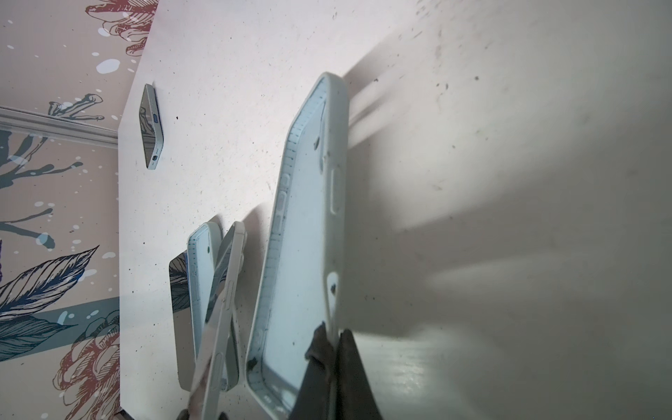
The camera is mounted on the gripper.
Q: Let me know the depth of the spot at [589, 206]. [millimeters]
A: 76
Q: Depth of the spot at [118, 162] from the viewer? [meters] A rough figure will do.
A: 0.69
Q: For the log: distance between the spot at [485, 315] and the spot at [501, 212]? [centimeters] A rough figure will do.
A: 4
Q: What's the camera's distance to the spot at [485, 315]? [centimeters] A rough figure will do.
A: 9
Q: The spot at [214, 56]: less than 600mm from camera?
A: yes
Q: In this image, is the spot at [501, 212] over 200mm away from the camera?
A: no
